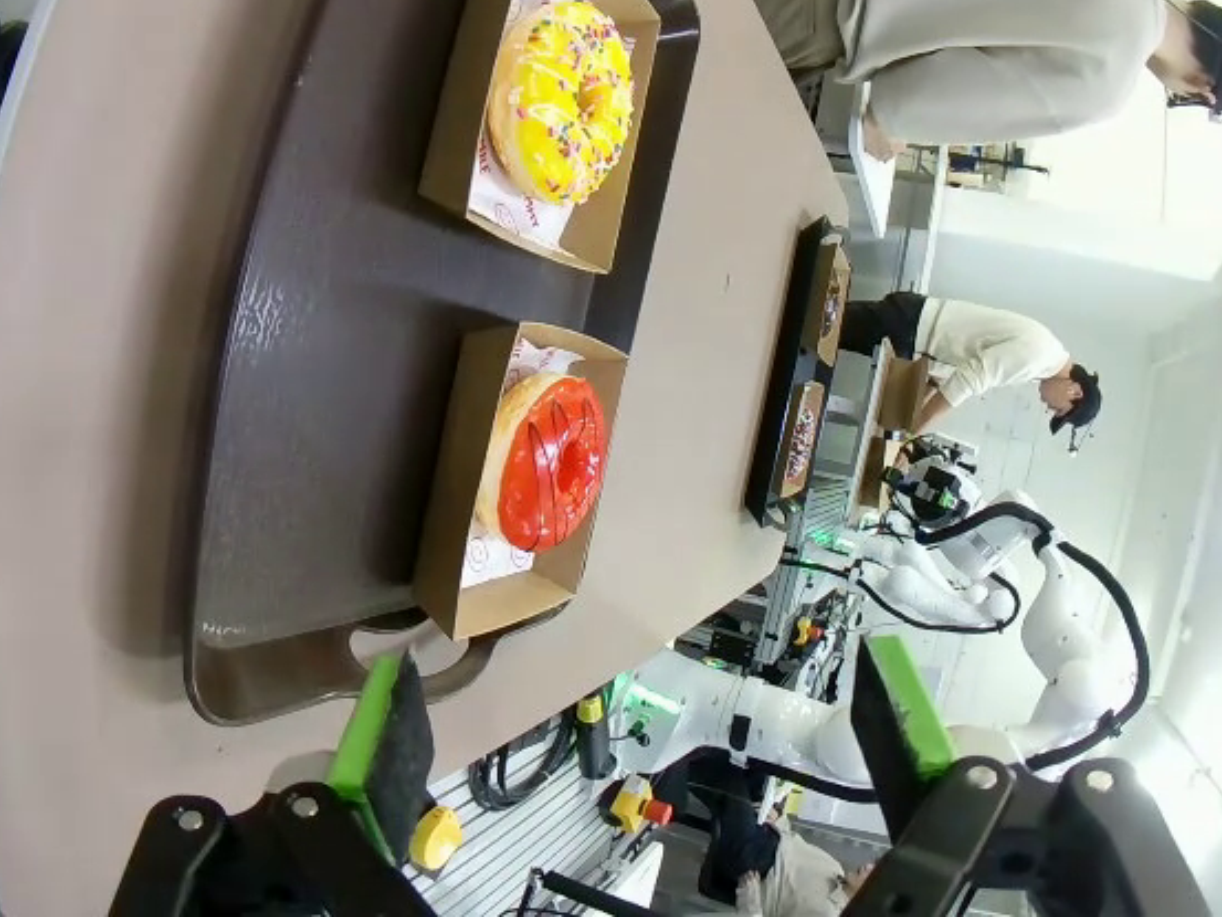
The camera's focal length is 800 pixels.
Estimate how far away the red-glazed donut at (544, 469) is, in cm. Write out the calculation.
Actual size ≈ 9.1 cm
Opposite edges: (523, 549), (567, 376)
Apparent size = √((567 − 523)² + (549 − 376)²) = 179 px
Distance from the camera = focal length × actual size / apparent size = 800 × 9.1 / 179 = 40.7 cm
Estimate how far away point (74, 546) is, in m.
0.194
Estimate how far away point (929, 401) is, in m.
2.398
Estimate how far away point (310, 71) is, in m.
0.247
